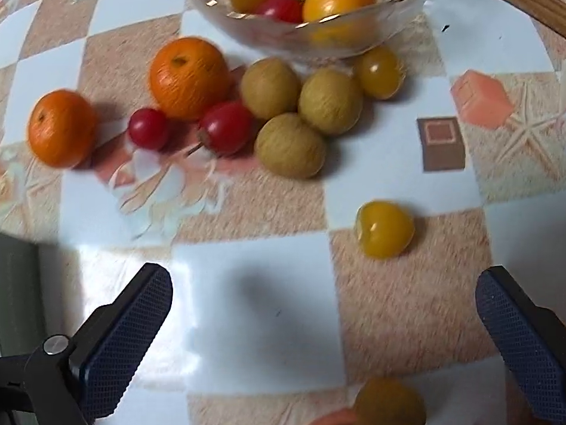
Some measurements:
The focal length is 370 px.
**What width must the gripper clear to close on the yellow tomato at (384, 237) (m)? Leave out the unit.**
0.022

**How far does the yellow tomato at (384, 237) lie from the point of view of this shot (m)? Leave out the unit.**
0.126

